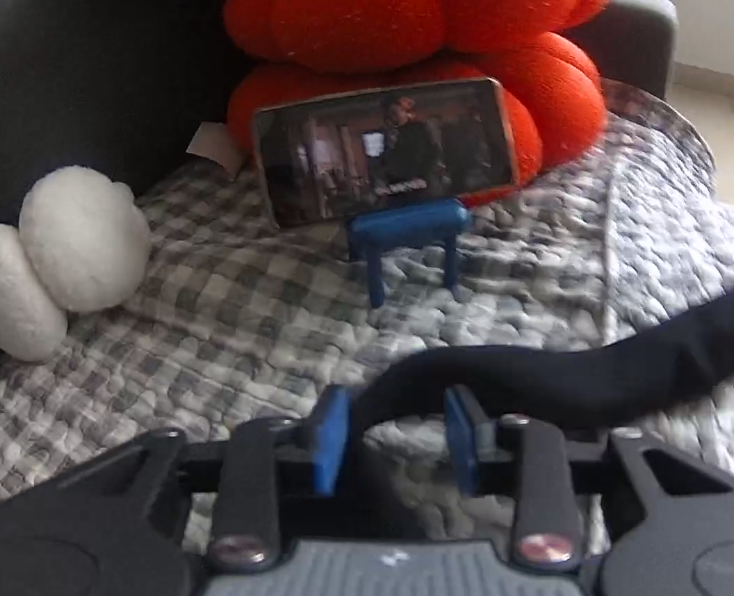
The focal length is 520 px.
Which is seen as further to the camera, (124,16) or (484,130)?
(124,16)

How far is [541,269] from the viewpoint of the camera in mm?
334

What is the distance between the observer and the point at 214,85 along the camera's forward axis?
19.97 inches

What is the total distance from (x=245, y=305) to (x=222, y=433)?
0.308 ft

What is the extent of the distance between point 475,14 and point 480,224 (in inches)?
6.31

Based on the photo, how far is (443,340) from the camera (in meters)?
0.315

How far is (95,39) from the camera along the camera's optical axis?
414 millimetres

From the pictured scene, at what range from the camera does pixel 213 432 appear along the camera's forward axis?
28.6cm

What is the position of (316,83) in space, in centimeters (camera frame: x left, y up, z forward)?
(4.3, 17.8, 40.6)

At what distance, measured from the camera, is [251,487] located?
0.077 metres

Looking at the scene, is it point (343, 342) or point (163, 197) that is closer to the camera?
point (343, 342)

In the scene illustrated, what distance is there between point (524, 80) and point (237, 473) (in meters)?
0.410

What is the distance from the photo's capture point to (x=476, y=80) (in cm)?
31.7

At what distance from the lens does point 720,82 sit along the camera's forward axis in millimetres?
1579

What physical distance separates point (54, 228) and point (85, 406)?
11.9 cm

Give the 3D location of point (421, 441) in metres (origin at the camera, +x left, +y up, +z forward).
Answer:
(-0.028, -0.075, 0.263)

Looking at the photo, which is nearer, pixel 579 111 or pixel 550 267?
pixel 550 267
